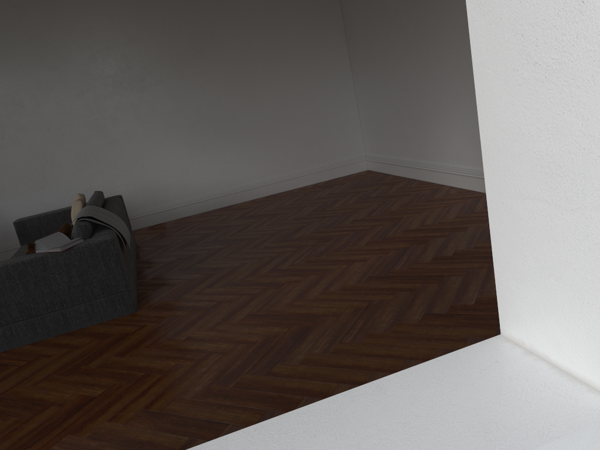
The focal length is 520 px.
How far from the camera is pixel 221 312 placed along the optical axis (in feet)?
12.6

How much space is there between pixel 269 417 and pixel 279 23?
6402 mm

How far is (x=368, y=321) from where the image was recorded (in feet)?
10.5

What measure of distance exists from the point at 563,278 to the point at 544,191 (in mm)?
146

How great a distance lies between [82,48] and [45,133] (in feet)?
3.98

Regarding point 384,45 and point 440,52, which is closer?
point 440,52

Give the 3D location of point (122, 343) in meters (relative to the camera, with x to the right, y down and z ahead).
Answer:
(-1.25, 0.75, 3.64)

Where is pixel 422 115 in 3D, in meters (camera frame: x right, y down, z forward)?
(1.50, -1.48, 6.39)

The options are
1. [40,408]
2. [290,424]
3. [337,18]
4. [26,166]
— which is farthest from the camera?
[337,18]

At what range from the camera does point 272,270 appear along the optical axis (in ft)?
14.8

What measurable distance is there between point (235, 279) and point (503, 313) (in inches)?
141

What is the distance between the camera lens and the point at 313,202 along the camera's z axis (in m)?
6.84

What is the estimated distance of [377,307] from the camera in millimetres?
3373

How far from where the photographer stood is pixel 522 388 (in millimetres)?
890

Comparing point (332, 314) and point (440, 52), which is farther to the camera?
point (440, 52)

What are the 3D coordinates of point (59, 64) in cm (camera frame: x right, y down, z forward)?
(-314, -225, 678)

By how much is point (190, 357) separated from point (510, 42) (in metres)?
2.81

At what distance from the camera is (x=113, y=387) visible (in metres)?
3.05

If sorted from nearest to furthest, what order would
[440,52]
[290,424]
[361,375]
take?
[290,424] < [361,375] < [440,52]

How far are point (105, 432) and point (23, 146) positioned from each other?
5460 millimetres

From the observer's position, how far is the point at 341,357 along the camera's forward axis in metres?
2.86

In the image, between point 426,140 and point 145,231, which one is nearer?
point 426,140

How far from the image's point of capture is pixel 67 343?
385 centimetres
